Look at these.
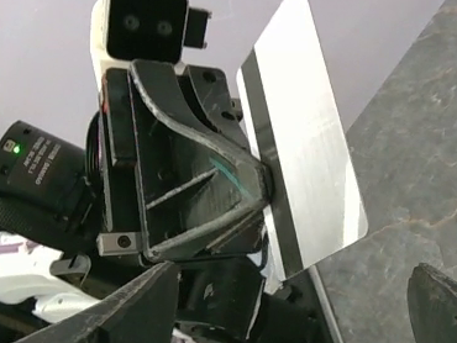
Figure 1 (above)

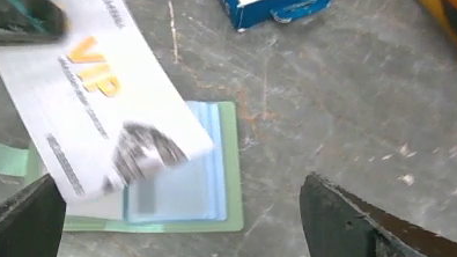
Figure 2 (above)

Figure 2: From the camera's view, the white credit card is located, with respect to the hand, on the left.
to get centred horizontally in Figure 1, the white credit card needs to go left.
